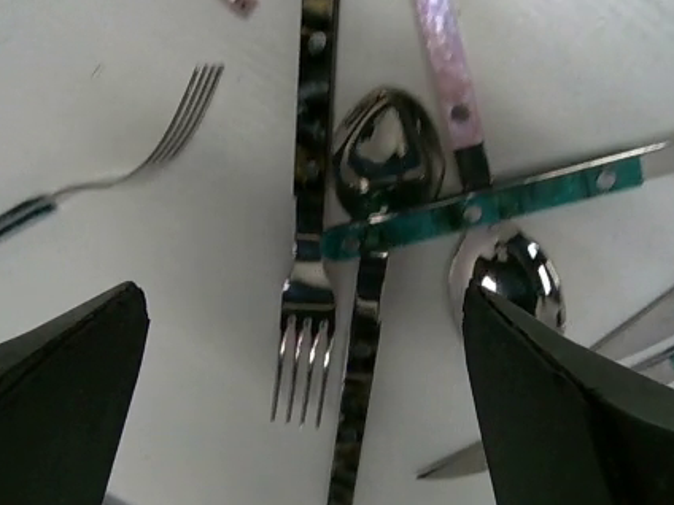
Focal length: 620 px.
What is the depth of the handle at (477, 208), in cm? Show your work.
Actual size ≈ 11.5 cm
Opposite edges: (323, 247), (641, 167)
Apparent size = sqrt((641 - 323)^2 + (247 - 167)^2) = 328 px
Distance = focal length * actual size / apparent size = 620 * 11.5 / 328 = 21.7 cm
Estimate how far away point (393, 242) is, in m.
0.23
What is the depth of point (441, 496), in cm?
29.2
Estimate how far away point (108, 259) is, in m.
0.27
